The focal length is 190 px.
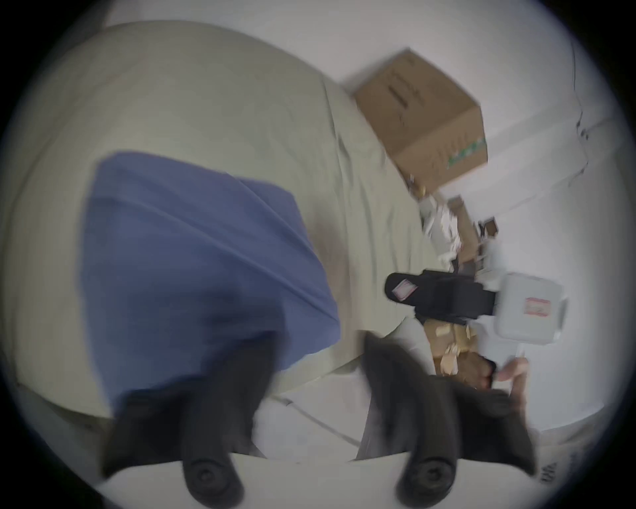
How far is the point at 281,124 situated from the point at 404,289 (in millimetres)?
327

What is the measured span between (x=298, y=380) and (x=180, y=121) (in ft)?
1.09

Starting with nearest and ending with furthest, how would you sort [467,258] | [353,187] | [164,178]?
[164,178]
[353,187]
[467,258]

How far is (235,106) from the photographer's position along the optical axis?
0.22 metres

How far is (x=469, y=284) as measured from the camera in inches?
5.49

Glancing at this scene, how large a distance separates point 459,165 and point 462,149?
142mm

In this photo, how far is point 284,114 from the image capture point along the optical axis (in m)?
0.30

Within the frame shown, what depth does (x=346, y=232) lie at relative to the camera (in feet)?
0.97

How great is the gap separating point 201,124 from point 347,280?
29.3cm

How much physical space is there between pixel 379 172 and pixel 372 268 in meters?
0.36

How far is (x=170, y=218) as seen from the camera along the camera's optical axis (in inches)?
4.94

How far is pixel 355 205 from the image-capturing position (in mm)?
344

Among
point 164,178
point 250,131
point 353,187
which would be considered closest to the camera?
point 164,178

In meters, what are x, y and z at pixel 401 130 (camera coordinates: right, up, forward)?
(0.377, 0.569, 0.683)

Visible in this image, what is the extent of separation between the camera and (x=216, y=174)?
0.555 feet

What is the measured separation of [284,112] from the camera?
30.2cm

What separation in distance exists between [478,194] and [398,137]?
2260 mm

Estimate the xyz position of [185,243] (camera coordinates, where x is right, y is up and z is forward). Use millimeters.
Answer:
(-109, 10, 130)

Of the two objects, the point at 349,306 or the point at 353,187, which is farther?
the point at 353,187

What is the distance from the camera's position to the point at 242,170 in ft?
0.65

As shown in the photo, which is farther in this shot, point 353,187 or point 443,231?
point 443,231

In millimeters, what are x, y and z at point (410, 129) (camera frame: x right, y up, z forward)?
(409, 559, 647)

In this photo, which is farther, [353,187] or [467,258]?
[467,258]
